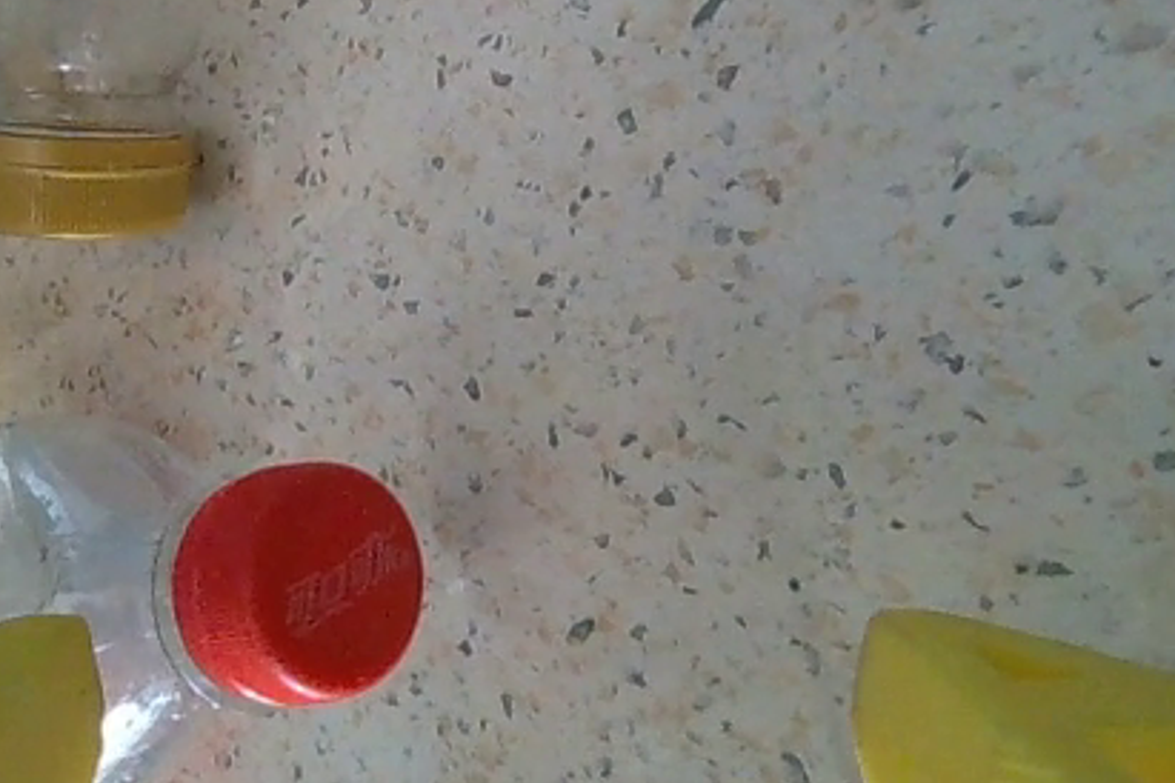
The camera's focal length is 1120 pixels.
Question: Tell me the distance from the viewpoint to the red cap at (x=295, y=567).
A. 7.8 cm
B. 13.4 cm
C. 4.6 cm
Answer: B

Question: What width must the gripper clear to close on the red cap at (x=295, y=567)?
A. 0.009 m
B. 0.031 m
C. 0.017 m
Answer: B

